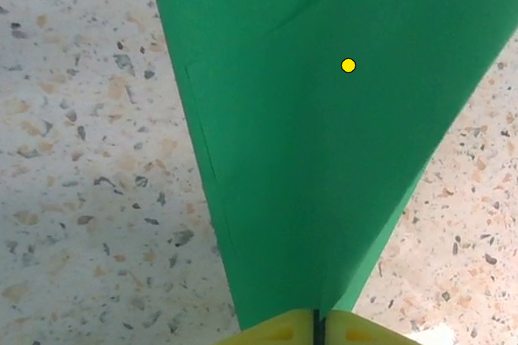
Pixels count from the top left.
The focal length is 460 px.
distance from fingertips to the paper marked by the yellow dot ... 2.3 inches
